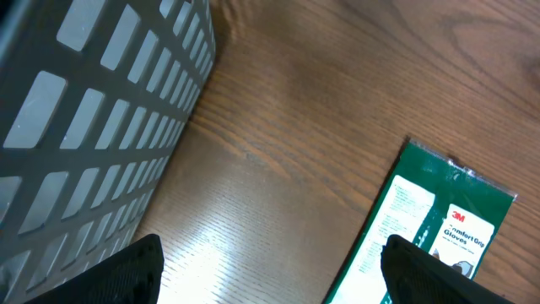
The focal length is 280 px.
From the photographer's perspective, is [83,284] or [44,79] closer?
[83,284]

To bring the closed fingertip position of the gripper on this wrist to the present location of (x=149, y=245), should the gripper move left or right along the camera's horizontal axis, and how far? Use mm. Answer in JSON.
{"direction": "left", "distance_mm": 38}

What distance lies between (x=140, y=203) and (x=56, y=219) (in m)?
0.138

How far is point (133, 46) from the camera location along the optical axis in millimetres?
122

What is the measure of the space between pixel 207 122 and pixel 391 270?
0.272m

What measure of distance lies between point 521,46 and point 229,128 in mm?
371

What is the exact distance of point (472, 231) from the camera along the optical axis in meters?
0.311

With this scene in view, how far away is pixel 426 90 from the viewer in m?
0.329

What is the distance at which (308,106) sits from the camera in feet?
1.069

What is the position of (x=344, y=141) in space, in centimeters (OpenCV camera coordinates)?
(8.5, -1.3, 32.6)

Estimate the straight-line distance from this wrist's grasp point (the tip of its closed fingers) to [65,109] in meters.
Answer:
0.089

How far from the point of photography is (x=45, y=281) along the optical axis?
139 millimetres

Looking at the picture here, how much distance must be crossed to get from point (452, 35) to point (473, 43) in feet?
0.091

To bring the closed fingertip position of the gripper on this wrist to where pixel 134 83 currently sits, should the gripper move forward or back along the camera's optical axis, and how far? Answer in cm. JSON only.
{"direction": "forward", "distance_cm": 4.1}

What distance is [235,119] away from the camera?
0.324m

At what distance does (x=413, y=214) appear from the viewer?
0.313 metres

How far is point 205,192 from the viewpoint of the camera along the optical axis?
1.057 ft

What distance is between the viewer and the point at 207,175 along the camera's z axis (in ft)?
1.058

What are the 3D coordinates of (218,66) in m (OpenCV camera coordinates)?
(-0.064, -0.102, 0.325)

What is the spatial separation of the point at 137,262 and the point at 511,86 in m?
0.431

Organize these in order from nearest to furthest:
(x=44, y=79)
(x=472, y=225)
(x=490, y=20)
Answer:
1. (x=44, y=79)
2. (x=472, y=225)
3. (x=490, y=20)

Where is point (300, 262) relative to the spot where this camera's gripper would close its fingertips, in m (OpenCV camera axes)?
(0.034, 0.096, 0.227)

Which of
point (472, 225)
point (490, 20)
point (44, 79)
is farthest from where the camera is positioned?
point (490, 20)

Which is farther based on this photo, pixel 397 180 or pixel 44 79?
pixel 397 180

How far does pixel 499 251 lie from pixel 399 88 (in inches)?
9.05

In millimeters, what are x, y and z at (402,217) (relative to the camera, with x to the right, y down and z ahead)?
(149, 75, 313)
